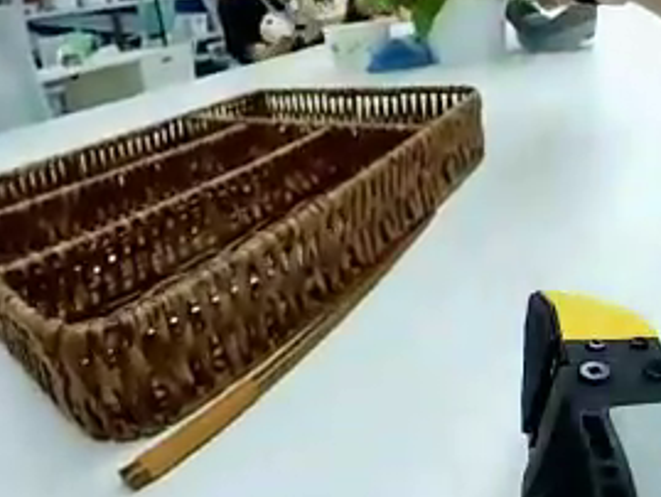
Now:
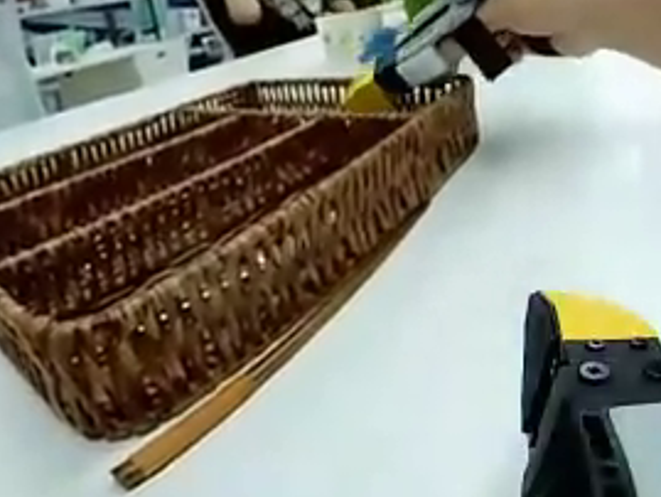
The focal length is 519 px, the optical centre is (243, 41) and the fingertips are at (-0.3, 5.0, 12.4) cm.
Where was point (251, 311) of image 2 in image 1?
[259, 317]
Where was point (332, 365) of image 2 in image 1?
[338, 370]
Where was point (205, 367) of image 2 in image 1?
[212, 371]
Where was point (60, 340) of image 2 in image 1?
[71, 342]
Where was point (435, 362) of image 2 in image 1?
[436, 367]
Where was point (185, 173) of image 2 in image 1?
[194, 180]
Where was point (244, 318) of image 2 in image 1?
[251, 324]
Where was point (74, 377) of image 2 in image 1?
[84, 379]
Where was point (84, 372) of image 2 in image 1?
[94, 374]
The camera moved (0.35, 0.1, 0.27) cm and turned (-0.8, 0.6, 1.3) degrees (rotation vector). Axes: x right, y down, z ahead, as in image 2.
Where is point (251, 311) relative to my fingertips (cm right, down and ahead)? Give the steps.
In image 1: (259, 317)
Lens distortion: too large to triangulate
Depth by eye ≈ 18.3 cm
Right of the camera ≈ 0.3 cm
Down from the camera ≈ 10.5 cm
Offset = (right, down, depth) − fingertips = (0.3, 10.5, 18.3) − (-0.3, 5.0, 12.4) = (0.6, 5.5, 5.9) cm
Between the fingers? no
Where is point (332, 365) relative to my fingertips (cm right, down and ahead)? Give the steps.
In image 1: (338, 370)
Lens distortion: too large to triangulate
Depth by eye ≈ 16.4 cm
Right of the camera ≈ 3.3 cm
Down from the camera ≈ 12.0 cm
Offset = (right, down, depth) − fingertips = (3.3, 12.0, 16.4) − (-0.3, 5.0, 12.4) = (3.6, 7.0, 4.0) cm
Between the fingers? no
